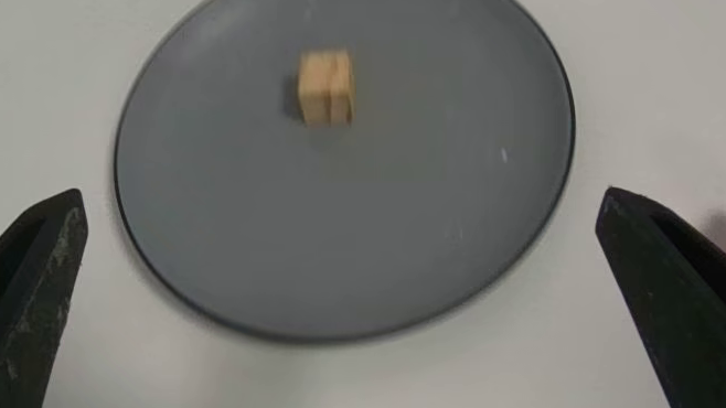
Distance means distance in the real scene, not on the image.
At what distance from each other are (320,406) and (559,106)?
177mm

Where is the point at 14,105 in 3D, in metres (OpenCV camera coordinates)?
(-0.211, -0.060, 0.409)

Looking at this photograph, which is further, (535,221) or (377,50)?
(377,50)

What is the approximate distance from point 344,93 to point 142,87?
0.369 ft

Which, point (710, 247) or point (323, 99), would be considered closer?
point (710, 247)

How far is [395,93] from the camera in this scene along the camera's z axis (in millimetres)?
375

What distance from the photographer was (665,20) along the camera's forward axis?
0.385m

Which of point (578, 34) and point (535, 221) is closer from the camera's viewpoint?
point (535, 221)

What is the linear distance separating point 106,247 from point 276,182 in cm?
9.6

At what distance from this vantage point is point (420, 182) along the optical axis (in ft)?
1.152

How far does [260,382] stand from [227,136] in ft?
0.430

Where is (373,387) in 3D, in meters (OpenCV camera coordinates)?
(0.004, 0.081, 0.315)

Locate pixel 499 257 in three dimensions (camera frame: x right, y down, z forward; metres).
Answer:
(0.058, 0.024, 0.320)

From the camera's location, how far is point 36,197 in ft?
1.239

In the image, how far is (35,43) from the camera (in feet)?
1.405

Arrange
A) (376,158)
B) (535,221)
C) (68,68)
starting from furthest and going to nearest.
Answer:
(68,68) > (376,158) > (535,221)

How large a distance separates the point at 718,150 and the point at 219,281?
0.788 ft

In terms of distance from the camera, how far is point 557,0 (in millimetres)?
397

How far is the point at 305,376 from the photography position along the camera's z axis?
0.320 m

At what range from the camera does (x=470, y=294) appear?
0.314 metres

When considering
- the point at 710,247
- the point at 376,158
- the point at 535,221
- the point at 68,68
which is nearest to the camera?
the point at 710,247

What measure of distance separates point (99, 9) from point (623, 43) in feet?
1.001

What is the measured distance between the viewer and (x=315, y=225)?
13.64 inches
